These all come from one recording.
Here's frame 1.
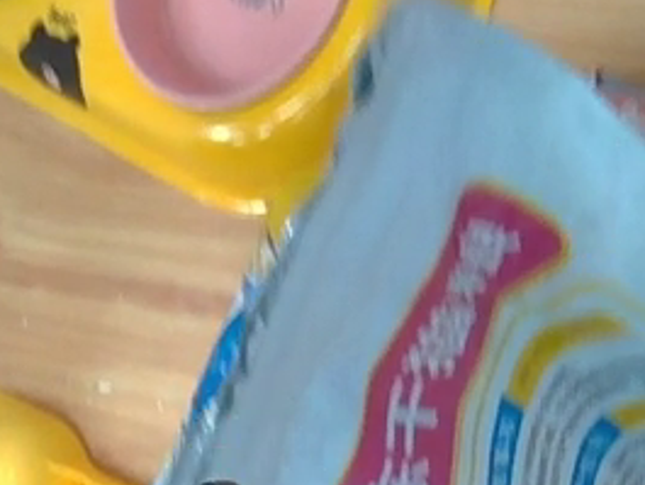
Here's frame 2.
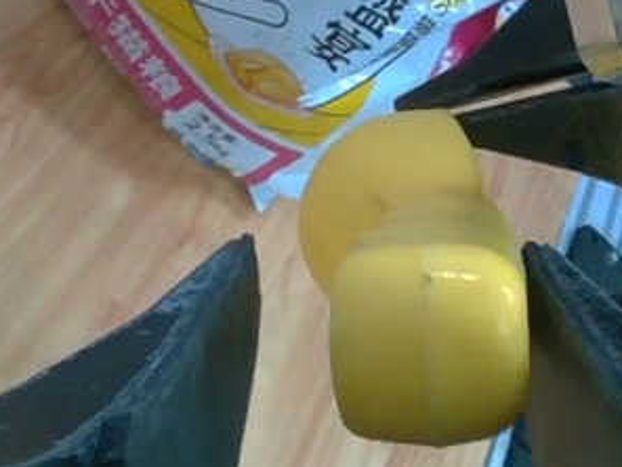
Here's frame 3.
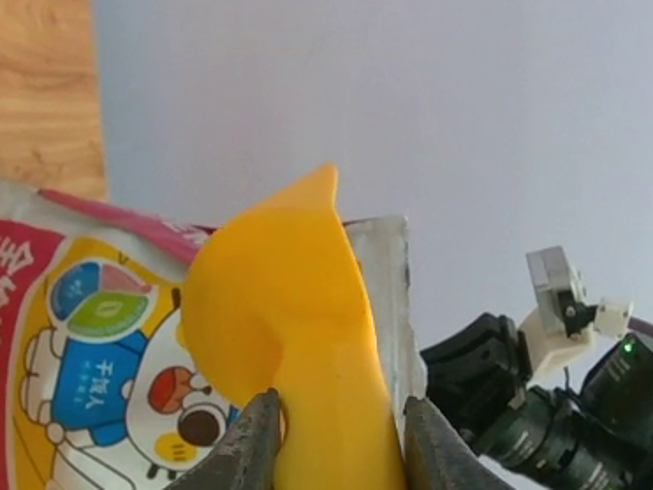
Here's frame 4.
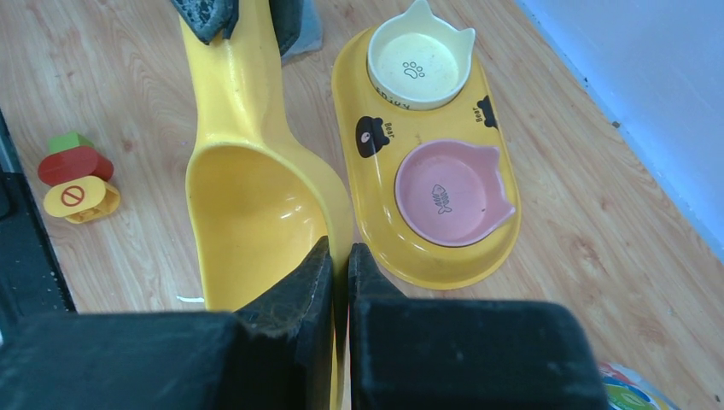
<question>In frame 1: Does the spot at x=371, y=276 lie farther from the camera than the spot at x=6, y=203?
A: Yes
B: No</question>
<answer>B</answer>
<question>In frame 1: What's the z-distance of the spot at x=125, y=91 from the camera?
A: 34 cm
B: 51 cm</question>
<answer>B</answer>
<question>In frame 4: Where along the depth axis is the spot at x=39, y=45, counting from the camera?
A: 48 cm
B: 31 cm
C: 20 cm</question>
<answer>A</answer>
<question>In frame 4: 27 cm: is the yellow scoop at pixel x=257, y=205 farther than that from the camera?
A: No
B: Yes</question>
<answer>A</answer>
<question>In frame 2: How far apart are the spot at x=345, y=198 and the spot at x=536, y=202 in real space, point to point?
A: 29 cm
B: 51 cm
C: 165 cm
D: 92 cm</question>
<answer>B</answer>
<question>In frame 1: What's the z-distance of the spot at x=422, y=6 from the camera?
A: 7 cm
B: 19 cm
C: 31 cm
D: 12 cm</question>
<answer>B</answer>
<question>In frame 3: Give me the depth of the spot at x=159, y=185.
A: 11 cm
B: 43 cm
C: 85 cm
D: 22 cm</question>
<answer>C</answer>
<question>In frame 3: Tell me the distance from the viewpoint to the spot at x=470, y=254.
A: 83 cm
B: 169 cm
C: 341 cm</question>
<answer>A</answer>
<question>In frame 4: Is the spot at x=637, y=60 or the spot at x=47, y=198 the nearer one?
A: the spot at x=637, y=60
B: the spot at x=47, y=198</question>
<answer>B</answer>
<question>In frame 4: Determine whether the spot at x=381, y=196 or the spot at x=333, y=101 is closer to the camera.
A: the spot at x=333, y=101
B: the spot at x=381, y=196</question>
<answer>B</answer>
